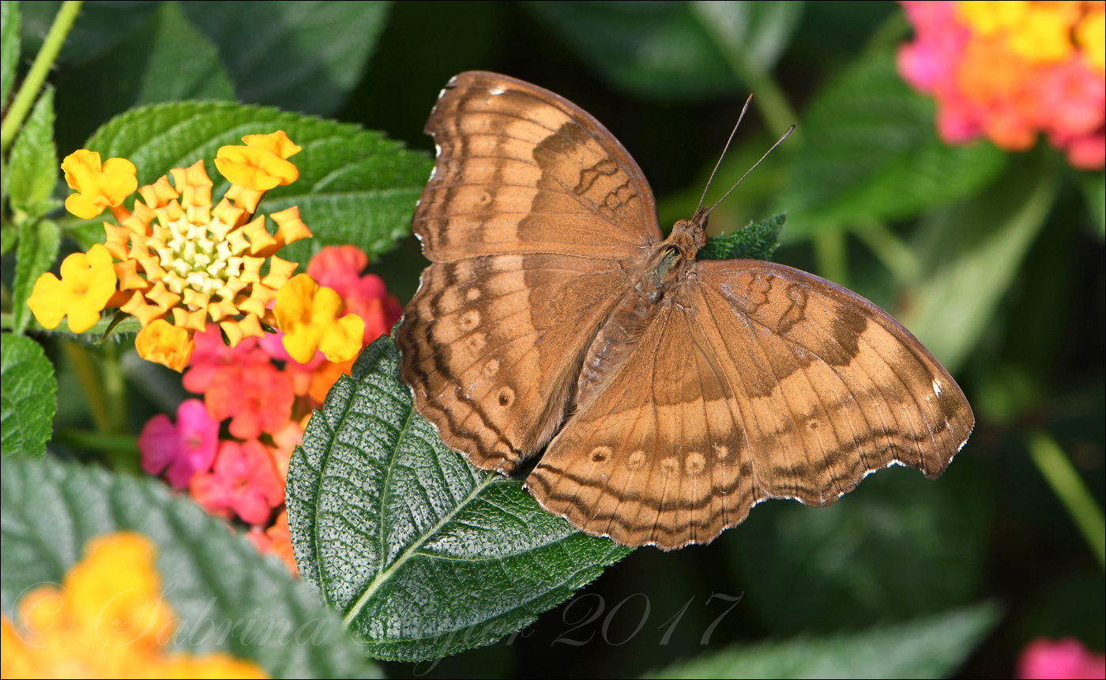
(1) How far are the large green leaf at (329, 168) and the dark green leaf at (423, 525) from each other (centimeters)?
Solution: Close to 3.8 cm.
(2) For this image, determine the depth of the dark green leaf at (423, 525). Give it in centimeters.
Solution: The camera is 12.0 cm from the dark green leaf at (423, 525).
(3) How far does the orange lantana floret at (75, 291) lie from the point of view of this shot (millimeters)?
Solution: The camera is 118 mm from the orange lantana floret at (75, 291).
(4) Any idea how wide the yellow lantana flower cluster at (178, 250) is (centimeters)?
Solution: Around 2.5 cm across.
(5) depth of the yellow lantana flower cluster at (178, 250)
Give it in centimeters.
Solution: Its depth is about 12.2 cm.
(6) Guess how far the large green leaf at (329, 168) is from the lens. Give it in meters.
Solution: Depth: 0.136 m.
